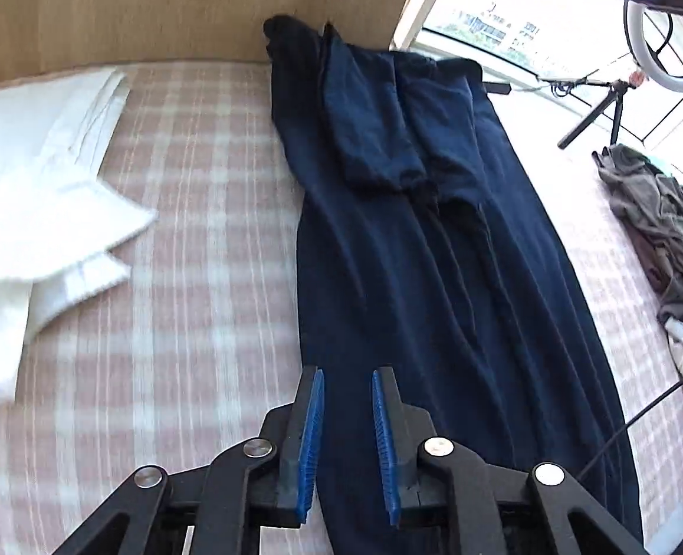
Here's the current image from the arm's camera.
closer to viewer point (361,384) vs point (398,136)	point (361,384)
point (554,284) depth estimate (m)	0.26
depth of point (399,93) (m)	0.31
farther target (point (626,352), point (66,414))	point (626,352)
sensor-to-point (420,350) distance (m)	0.19
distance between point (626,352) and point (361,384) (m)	0.28
